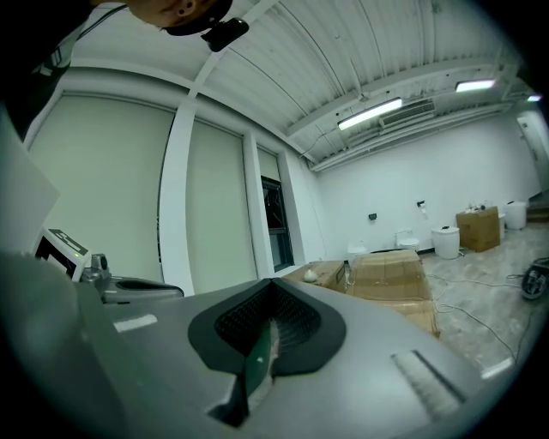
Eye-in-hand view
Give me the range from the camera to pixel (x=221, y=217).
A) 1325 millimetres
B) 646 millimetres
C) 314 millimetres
A)
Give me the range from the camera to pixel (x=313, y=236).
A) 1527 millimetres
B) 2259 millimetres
B)
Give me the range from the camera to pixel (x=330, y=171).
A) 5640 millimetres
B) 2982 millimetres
B)
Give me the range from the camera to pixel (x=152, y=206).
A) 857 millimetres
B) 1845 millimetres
A)
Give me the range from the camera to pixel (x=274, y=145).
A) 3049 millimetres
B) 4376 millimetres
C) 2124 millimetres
C)
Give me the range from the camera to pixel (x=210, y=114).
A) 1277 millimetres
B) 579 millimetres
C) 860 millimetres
A)
